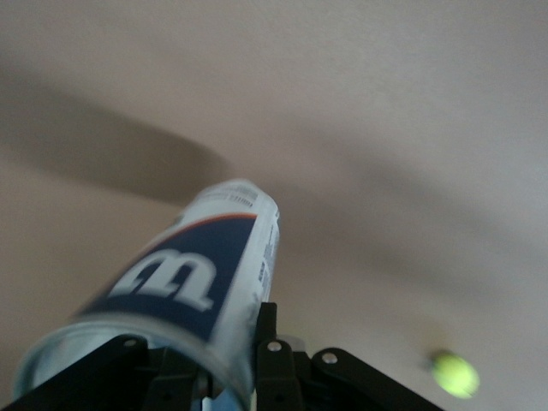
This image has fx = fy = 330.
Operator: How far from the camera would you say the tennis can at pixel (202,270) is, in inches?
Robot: 5.3 in
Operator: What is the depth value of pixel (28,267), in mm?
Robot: 376 mm
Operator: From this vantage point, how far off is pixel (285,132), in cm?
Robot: 35.1 cm
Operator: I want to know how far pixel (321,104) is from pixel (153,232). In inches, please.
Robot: 9.3 in
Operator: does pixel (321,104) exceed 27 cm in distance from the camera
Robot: yes
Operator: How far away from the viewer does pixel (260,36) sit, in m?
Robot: 0.300 m
